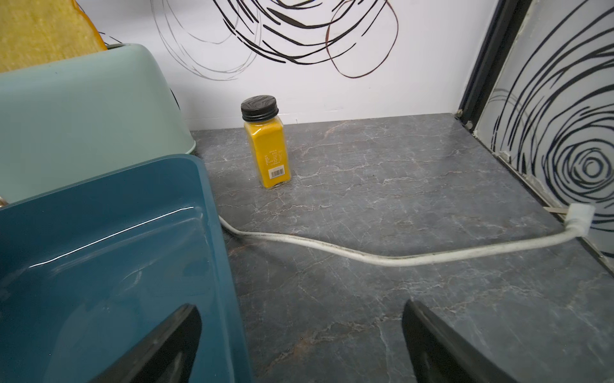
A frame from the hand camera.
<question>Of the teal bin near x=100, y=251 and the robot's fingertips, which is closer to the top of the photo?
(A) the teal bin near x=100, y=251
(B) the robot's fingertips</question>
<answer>(A) the teal bin near x=100, y=251</answer>
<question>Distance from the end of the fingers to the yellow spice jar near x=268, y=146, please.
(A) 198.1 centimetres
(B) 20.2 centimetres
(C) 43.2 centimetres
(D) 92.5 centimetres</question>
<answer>(B) 20.2 centimetres</answer>
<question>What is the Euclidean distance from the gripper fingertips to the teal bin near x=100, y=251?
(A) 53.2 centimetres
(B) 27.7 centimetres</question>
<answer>(B) 27.7 centimetres</answer>
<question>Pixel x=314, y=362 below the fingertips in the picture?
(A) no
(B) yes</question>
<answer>(B) yes</answer>
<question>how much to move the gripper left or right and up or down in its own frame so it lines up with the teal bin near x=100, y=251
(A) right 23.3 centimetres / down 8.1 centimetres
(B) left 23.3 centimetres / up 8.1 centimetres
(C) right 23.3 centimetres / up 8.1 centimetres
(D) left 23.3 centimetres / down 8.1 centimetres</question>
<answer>(D) left 23.3 centimetres / down 8.1 centimetres</answer>
